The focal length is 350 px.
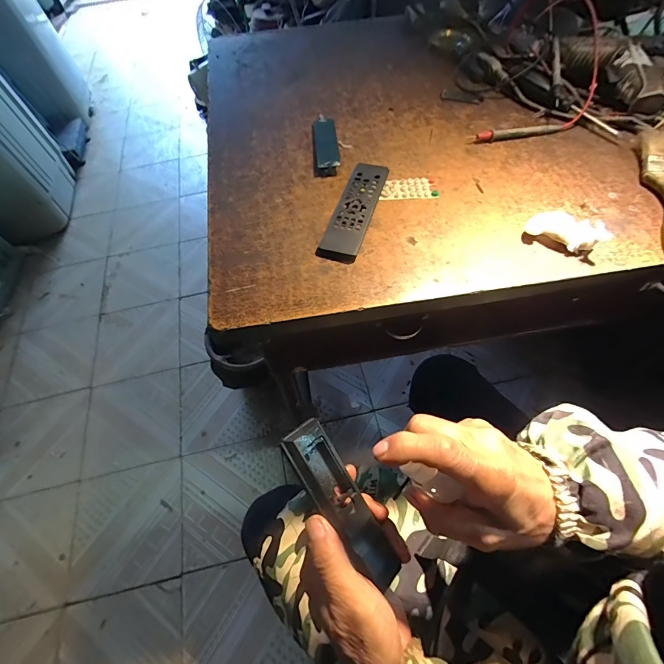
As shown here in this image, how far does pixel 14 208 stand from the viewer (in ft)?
4.805

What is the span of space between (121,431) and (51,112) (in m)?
1.862

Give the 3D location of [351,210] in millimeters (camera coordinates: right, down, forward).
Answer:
(21, -131, 380)

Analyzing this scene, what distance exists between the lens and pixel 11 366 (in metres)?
1.243

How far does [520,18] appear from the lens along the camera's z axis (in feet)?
1.934

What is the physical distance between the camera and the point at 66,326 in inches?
51.83

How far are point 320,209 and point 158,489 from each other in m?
0.971

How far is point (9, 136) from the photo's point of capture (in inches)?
55.16

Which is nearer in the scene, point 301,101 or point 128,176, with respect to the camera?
point 301,101

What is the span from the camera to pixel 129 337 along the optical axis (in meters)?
1.294

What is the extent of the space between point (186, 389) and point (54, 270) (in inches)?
35.61

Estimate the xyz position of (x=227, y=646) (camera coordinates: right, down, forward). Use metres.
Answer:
(-0.243, 0.728, 0.817)

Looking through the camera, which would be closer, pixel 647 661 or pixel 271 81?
pixel 647 661

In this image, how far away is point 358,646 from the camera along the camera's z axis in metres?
0.236

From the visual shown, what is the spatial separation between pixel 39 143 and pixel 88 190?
0.249 m

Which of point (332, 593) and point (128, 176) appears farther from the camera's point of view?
point (128, 176)

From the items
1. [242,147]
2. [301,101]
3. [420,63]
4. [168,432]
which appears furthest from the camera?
[168,432]

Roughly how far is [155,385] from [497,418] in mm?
1040

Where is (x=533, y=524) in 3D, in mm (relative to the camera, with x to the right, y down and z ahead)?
(136, 130, 239)

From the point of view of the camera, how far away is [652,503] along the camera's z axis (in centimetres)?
25.3

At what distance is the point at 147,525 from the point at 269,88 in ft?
3.511

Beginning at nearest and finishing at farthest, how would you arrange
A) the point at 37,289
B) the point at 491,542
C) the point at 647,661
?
1. the point at 647,661
2. the point at 491,542
3. the point at 37,289

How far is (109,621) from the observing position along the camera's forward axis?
84.6cm
